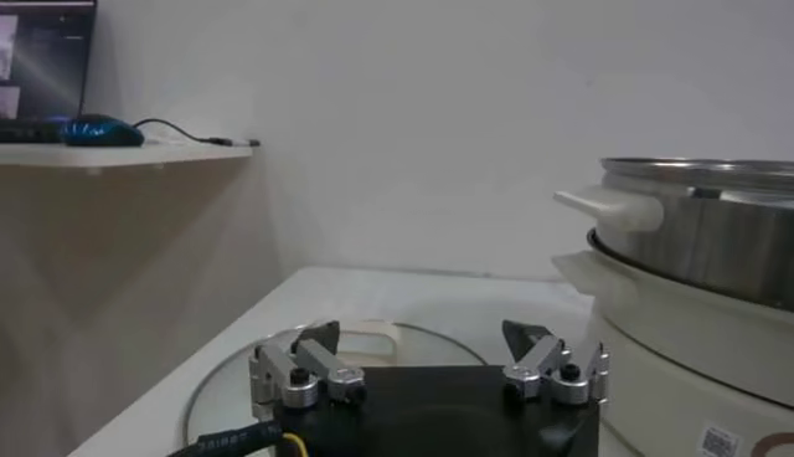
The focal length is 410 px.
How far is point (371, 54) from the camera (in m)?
0.653
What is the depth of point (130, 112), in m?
0.730
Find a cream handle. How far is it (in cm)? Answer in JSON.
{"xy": [629, 211], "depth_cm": 26.8}
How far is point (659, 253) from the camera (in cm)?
26.7
